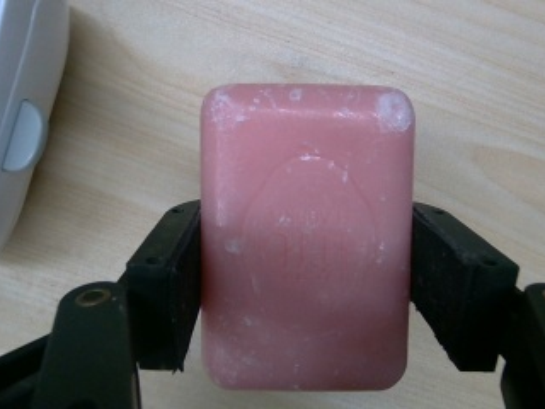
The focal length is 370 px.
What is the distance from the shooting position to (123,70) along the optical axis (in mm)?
143

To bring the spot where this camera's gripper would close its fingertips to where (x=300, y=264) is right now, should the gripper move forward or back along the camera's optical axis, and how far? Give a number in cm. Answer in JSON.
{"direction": "back", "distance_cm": 3.2}

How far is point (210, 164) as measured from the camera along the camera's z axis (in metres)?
0.08

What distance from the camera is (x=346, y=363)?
8.4cm

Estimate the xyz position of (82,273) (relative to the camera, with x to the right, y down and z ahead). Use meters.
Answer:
(-0.075, 0.027, 0.146)

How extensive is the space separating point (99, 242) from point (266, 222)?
3.72 inches

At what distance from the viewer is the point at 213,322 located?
8.4cm

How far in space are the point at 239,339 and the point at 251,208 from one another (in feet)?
0.10

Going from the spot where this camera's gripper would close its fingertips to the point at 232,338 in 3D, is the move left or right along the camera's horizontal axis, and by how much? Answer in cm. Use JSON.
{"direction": "left", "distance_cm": 1.8}

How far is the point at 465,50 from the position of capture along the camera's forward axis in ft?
0.48

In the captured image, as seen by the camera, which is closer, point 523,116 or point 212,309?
point 212,309

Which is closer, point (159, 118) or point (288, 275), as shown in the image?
point (288, 275)

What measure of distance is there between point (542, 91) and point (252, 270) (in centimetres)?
14.4

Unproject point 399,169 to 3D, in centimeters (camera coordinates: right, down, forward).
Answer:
(2.8, -0.8, 8.1)

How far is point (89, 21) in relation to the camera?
14.2 centimetres

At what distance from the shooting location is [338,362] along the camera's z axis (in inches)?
3.29

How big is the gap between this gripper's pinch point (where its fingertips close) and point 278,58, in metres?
0.07

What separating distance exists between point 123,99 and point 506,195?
157 millimetres

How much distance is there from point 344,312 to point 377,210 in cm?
2.4

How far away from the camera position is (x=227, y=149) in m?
0.08

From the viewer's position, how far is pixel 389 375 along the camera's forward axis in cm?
8.5

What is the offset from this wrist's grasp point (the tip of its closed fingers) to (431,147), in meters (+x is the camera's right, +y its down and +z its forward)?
(0.055, -0.029, 0.035)

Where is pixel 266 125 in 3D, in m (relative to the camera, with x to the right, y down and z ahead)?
(-0.001, -0.017, 0.079)

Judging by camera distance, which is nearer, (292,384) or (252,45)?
(292,384)

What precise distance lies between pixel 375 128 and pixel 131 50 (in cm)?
10.9
